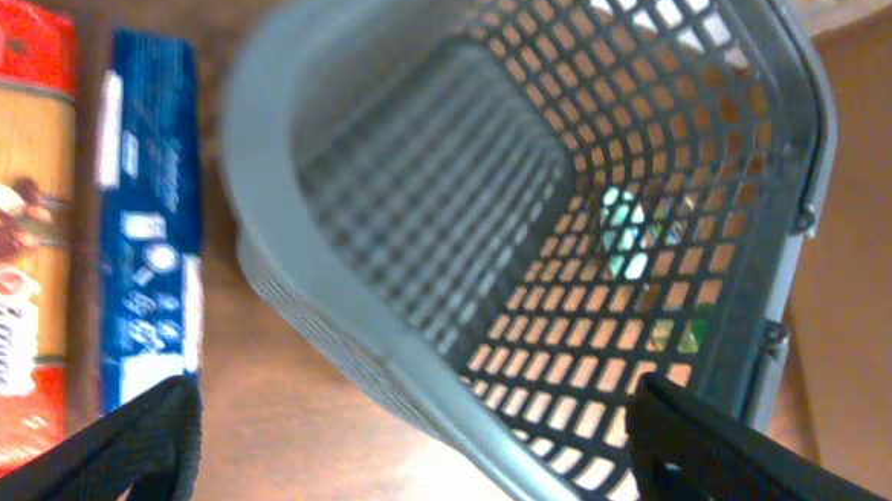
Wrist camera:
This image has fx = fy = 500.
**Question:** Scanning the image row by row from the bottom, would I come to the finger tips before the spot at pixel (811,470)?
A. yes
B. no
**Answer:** B. no

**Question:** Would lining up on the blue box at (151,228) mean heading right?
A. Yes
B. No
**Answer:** B. No

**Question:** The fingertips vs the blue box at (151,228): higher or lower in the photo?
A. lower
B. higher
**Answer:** A. lower

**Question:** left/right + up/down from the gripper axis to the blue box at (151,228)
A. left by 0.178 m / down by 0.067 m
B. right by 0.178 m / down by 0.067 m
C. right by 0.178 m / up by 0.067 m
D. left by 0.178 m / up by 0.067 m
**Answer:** A. left by 0.178 m / down by 0.067 m

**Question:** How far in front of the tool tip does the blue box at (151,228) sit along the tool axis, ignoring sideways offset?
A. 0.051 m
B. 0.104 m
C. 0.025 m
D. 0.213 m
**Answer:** D. 0.213 m

